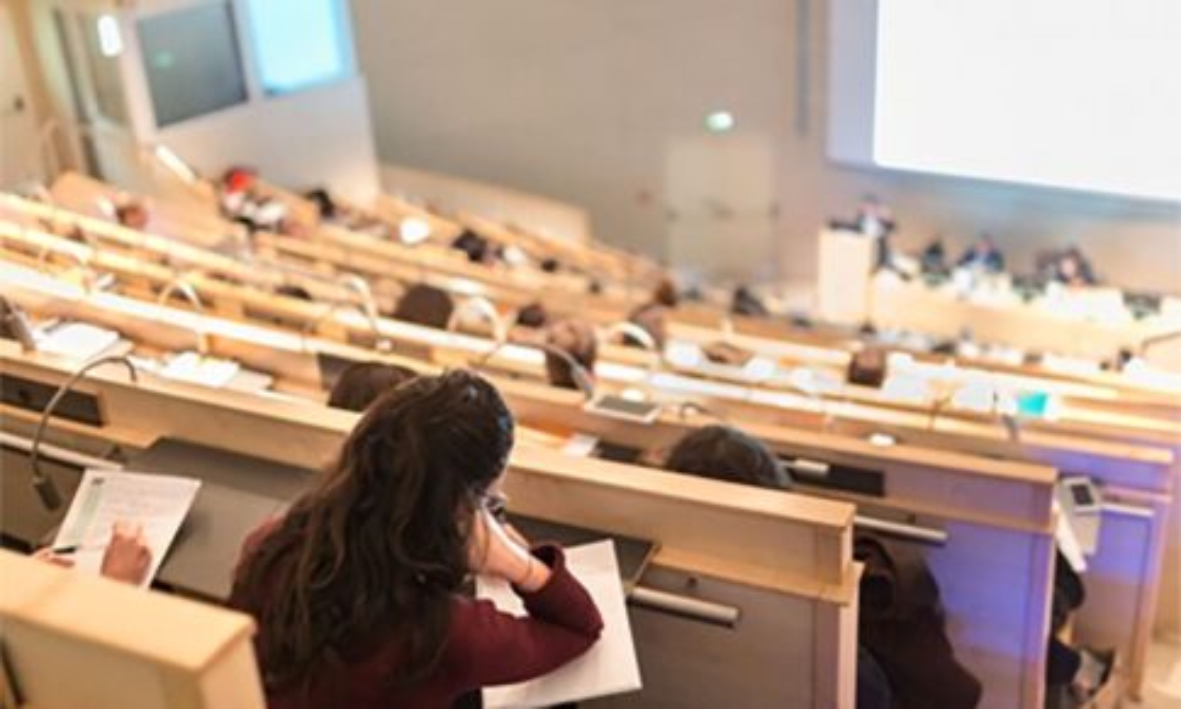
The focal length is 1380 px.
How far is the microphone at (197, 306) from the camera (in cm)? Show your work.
Edge pixels: (159, 289), (209, 349)
True span parallel to the image plane ≈ 22.3 cm
Apparent span = √((209 − 159)² + (349 − 289)²) = 78 px
Distance from the camera = focal length × true span / apparent span = 1380 × 22.3 / 78 = 394.5 cm
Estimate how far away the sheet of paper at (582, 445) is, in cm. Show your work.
Edge pixels: (563, 444), (596, 450)
True span parallel to the image plane ≈ 7.6 cm
Apparent span = √((596 − 563)² + (450 − 444)²) = 34 px
Distance from the camera = focal length × true span / apparent span = 1380 × 7.6 / 34 = 308.5 cm
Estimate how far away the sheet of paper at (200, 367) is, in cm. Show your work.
Edge pixels: (165, 361), (235, 376)
True span parallel to the image plane ≈ 18.7 cm
Apparent span = √((235 − 165)² + (376 − 361)²) = 72 px
Distance from the camera = focal length × true span / apparent span = 1380 × 18.7 / 72 = 358.4 cm
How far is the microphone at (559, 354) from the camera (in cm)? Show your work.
Edge pixels: (473, 361), (593, 396)
True span parallel to the image plane ≈ 31.0 cm
Apparent span = √((593 − 473)² + (396 − 361)²) = 125 px
Distance from the camera = focal length × true span / apparent span = 1380 × 31.0 / 125 = 342.2 cm
